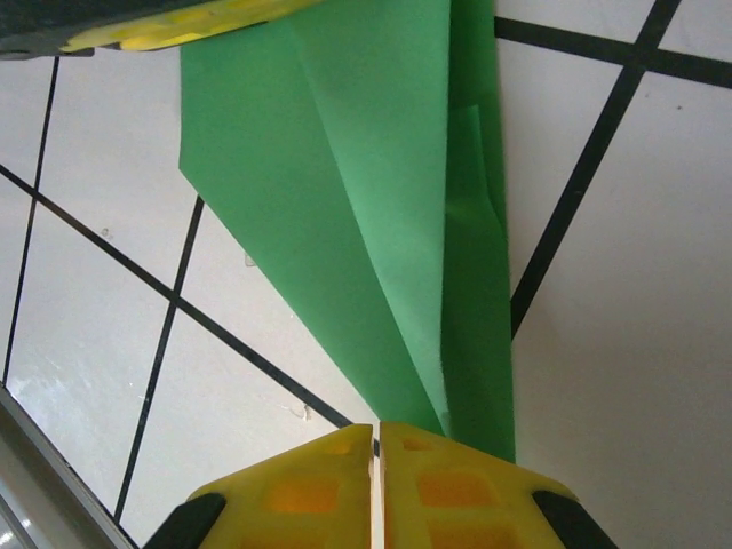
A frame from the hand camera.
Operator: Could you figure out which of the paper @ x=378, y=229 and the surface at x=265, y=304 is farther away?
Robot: It's the surface at x=265, y=304.
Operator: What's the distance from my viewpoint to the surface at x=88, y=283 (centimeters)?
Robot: About 17.7 centimeters from the camera.
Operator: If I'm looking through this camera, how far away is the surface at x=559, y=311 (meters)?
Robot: I'd say 0.091 meters.
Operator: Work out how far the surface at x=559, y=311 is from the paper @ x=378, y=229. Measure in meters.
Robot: My estimate is 0.041 meters.
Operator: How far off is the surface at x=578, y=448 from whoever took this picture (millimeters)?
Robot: 91 millimeters, roughly.
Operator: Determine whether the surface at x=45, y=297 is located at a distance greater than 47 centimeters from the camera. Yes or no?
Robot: No
